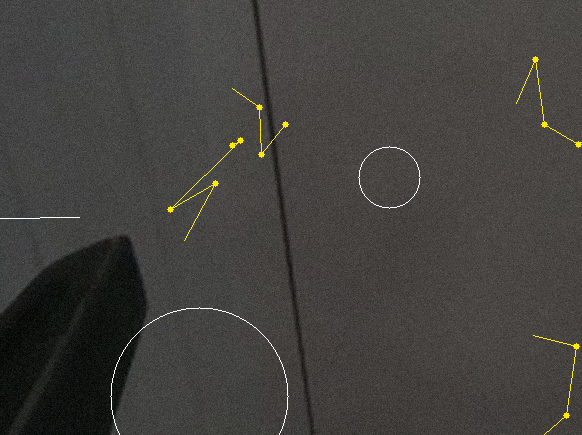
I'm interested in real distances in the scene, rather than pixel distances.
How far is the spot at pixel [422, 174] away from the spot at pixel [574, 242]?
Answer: 9.4 centimeters
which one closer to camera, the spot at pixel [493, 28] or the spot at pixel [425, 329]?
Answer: the spot at pixel [493, 28]
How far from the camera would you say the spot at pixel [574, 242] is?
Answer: 51.3 centimeters
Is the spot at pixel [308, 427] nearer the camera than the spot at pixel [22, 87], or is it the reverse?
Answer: the spot at pixel [22, 87]
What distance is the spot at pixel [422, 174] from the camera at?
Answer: 49.7 centimeters
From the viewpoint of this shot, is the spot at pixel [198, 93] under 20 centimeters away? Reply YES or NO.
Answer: NO
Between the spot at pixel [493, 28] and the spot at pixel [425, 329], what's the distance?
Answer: 18.9 centimeters
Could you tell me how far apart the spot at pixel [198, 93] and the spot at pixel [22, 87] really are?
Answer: 21.1 centimeters
